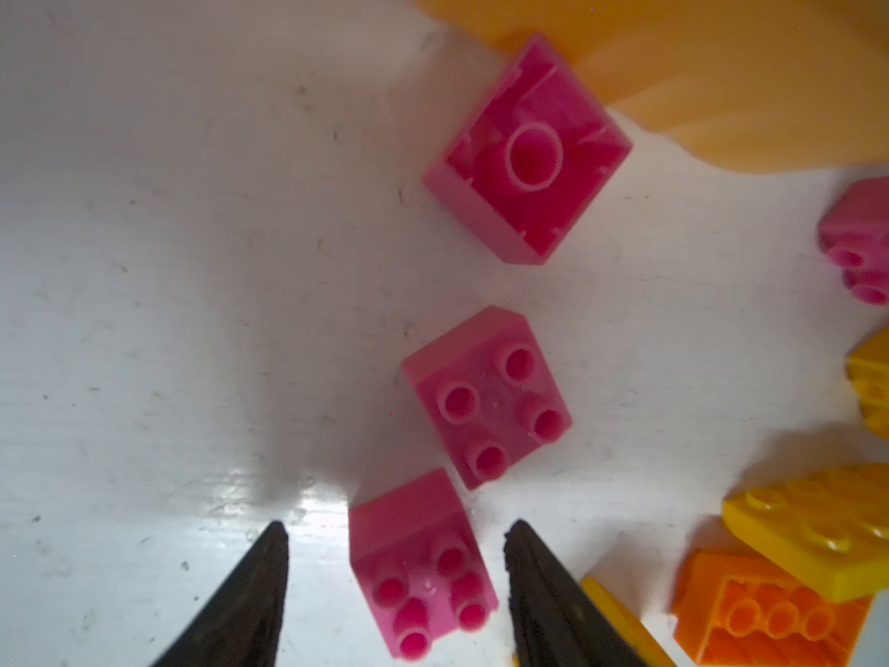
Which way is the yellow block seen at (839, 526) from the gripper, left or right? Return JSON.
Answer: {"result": "right"}
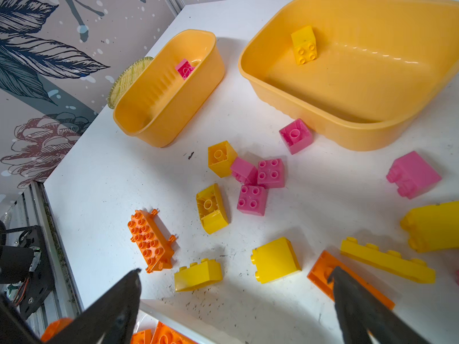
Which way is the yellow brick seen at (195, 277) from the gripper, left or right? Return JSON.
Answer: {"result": "left"}
